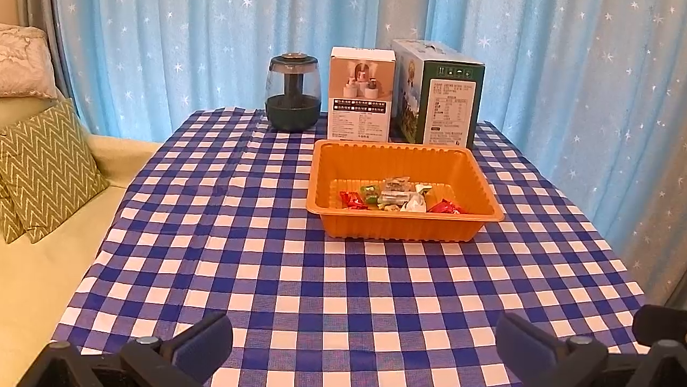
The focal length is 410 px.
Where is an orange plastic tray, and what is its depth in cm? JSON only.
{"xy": [341, 164], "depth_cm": 69.7}
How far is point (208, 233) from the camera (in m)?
0.56
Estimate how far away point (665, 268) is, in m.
1.16
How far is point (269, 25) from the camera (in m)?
1.04
